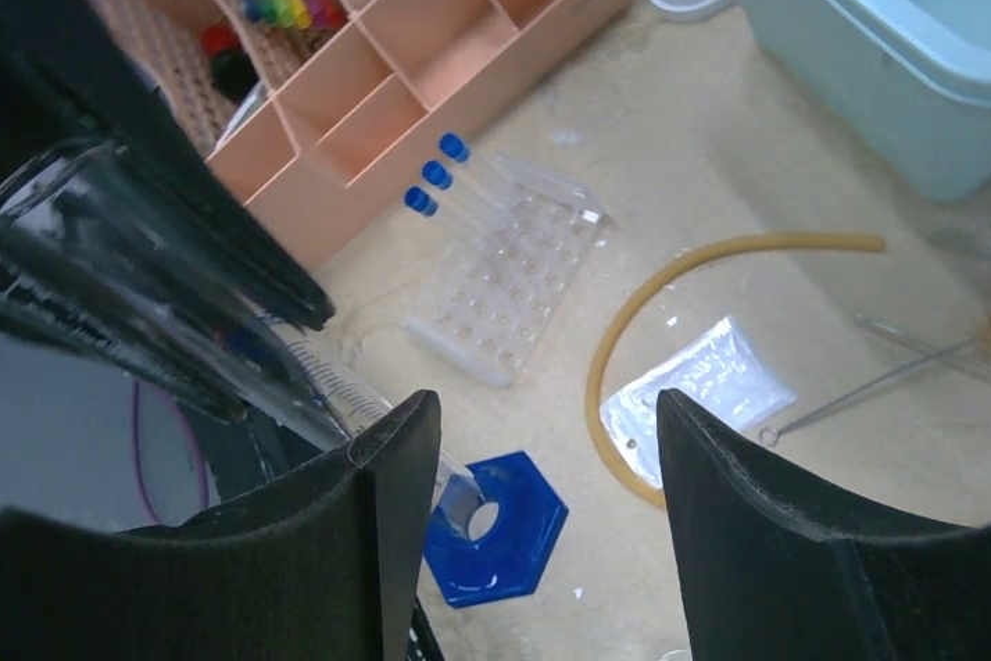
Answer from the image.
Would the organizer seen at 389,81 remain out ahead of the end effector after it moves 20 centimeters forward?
Yes
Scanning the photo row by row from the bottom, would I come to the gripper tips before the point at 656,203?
Yes
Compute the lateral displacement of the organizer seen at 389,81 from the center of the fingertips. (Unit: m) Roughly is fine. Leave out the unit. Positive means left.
+0.11
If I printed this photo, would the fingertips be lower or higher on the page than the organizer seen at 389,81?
Lower
